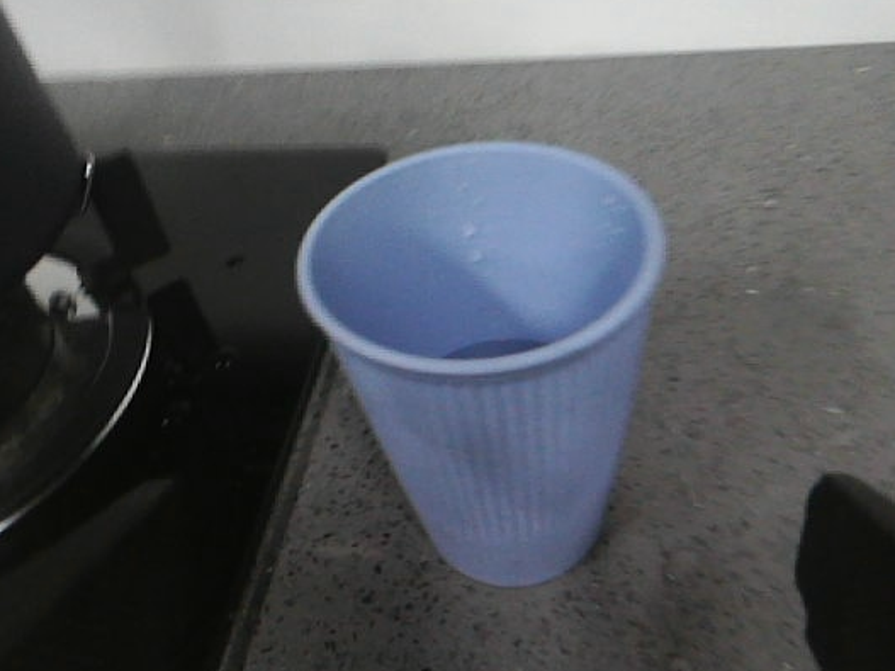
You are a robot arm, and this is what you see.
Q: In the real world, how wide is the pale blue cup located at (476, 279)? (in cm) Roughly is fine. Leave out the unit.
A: 8
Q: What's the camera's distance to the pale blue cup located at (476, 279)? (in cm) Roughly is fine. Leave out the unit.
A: 24
